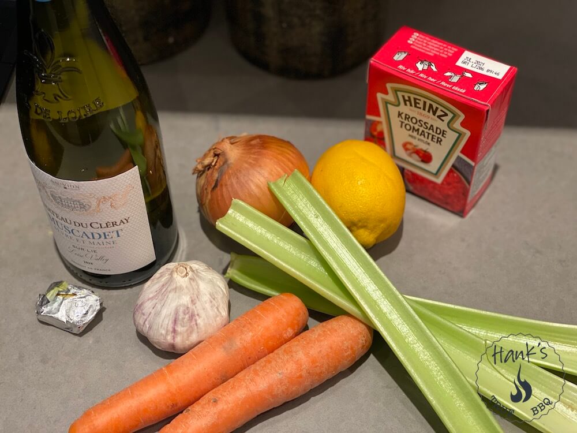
Q: how wide would u say the lemon seen at column 362, row 189 is
A: 7.0 cm
Q: How broad is the wine bottle label?
A: 9.8 cm
Q: Test: the onion width greater than 11 cm?
A: No
Q: the crumpled foil wrapper how wide
A: 3.0 cm
